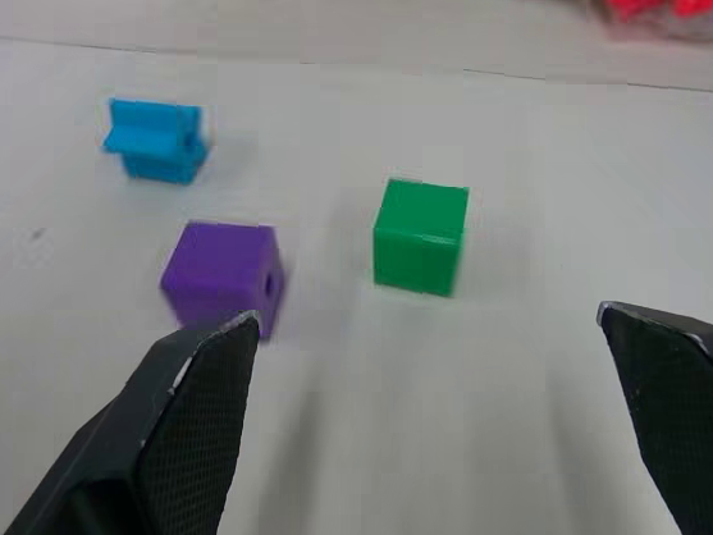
[request] If an outpainting tool extended the scene outward past the purple block at [223, 270], away from the dark green block at [420, 222], which border would grow, left or right?
[reply] Left.
[request] To move the view from the purple block at [223, 270] over to the dark green block at [420, 222], should the frame pan right or left?
[reply] Right.
